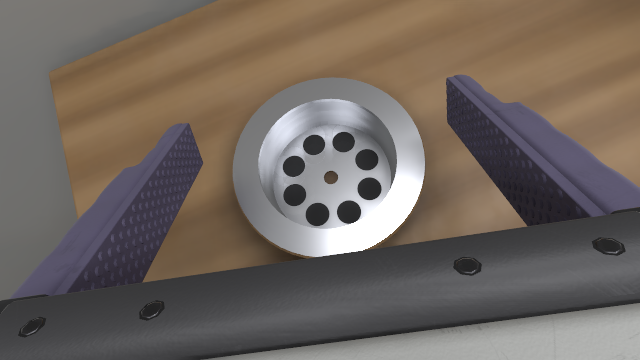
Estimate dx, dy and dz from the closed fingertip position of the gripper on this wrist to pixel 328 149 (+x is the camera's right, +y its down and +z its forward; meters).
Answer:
(0.006, 0.009, 0.063)

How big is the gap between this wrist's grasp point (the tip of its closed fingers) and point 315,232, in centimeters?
6.0

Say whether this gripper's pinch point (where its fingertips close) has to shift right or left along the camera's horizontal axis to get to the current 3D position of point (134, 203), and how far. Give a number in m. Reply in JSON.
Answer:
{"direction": "left", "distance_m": 0.064}

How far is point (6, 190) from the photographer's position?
0.468 metres

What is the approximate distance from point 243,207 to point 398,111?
10.7 centimetres

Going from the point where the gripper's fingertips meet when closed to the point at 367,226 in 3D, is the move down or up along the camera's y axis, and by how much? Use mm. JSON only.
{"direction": "down", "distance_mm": 55}

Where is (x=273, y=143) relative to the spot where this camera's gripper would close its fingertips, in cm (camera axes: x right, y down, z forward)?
(-2.9, 0.6, 5.1)

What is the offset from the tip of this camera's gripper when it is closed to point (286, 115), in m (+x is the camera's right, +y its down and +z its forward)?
(-0.020, -0.010, 0.044)

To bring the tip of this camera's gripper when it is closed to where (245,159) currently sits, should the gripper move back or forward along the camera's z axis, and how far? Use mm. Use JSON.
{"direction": "forward", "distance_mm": 35}

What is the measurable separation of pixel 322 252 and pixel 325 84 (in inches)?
4.11

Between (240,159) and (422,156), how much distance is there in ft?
0.349

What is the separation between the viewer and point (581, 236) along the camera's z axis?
7.3 centimetres

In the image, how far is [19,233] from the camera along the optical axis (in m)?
0.561

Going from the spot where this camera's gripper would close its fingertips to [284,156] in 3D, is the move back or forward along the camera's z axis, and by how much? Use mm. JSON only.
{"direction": "forward", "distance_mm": 65}

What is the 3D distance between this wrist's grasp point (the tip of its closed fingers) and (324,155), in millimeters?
63

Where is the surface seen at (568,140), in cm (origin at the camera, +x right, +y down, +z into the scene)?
(7.6, -1.2, 12.3)

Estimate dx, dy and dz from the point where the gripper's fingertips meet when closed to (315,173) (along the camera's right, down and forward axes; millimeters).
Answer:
(-2, 25, 59)

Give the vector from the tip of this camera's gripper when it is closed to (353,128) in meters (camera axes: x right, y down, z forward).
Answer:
(0.023, -0.005, 0.066)

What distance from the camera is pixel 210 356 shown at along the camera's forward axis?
6.7 centimetres

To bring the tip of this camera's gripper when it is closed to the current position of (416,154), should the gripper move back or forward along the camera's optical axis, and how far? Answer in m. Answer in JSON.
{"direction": "forward", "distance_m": 0.023}
